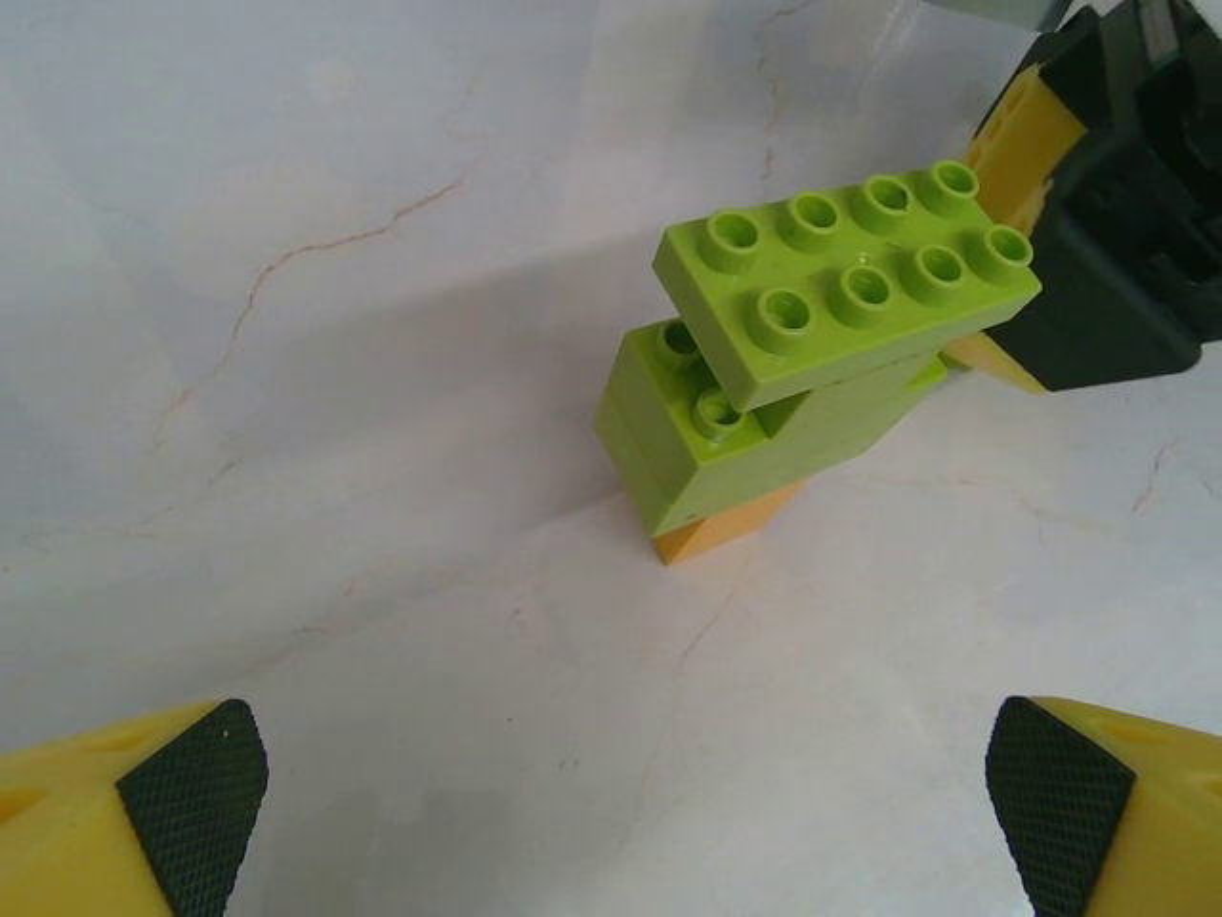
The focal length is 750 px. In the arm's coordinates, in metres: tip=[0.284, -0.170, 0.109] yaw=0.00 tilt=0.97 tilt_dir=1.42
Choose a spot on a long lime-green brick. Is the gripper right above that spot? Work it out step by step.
Long lime-green brick: pixel (850, 258)
Spot straight below the gripper: (541, 799)
Gap right in the picture ≈ 0.037 m
Gap up in the picture ≈ 0.076 m
Picture right, in the arm's axes = (cos(yaw), sin(yaw)) = (cos(0.00), sin(0.00)) = (1.000, 0.000)
Picture up, in the arm's axes = (-sin(yaw), cos(yaw)) = (0.000, 1.000)
Move = gap right × picture right + gap up × picture up = 0.037 × (1.000, 0.000) + 0.076 × (0.000, 1.000) = (0.037, 0.076) m
New position = tip + move = (0.284, -0.170) + (0.037, 0.076) = (0.321, -0.094) m
Length of the move = √(0.037² + 0.076²) = 0.085 m
Lined up (within 0.02 m)? 0.085 ≥ 0.02, so no
